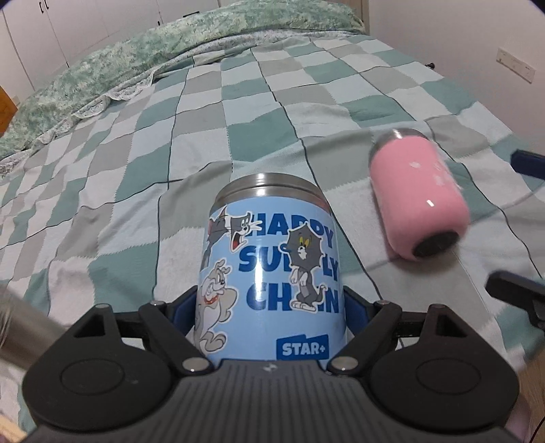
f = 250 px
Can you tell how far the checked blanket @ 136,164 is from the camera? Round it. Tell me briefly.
Looks like 15 inches.
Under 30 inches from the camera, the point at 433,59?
No.
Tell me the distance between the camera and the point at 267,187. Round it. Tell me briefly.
Depth: 5 inches.
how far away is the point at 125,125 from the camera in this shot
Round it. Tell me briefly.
Depth: 20 inches.
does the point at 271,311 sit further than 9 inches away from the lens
No.
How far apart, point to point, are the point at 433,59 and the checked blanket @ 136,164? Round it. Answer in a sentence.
They're about 74 inches apart.
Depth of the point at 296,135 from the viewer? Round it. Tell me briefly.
About 14 inches from the camera.
